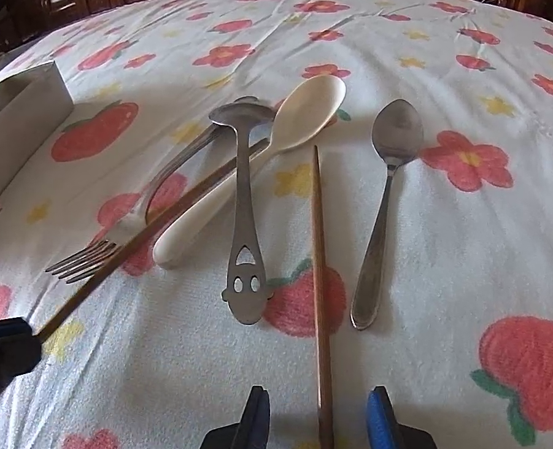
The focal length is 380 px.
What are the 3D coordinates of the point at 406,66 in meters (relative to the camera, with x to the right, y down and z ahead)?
(0.101, -0.136, 0.284)

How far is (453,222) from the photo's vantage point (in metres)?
0.17

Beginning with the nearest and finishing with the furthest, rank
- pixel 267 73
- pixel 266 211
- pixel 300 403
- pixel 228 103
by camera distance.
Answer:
pixel 300 403 < pixel 266 211 < pixel 228 103 < pixel 267 73

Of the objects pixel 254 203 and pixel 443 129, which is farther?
pixel 443 129

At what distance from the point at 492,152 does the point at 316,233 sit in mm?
126

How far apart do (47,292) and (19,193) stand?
12.2 centimetres

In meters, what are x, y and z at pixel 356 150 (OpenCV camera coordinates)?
(0.044, -0.043, 0.209)

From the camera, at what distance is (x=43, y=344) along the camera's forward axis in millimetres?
151

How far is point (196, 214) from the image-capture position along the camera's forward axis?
17.7 centimetres

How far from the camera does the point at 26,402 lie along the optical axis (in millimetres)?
132

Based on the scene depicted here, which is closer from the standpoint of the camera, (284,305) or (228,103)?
(284,305)

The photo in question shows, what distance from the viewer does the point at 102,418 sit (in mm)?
124

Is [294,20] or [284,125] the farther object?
[294,20]

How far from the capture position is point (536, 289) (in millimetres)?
136

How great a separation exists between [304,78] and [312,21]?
15.8cm

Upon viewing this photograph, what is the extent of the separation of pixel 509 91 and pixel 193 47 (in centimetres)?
30.4

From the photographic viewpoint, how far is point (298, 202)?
185 millimetres

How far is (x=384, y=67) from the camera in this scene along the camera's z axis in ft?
0.93

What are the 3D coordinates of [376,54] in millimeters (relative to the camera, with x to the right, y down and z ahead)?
(82, -154, 303)

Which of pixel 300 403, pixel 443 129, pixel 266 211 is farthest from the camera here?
pixel 443 129

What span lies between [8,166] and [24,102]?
55mm

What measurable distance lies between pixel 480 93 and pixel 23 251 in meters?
0.34

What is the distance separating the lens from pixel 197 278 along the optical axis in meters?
0.16
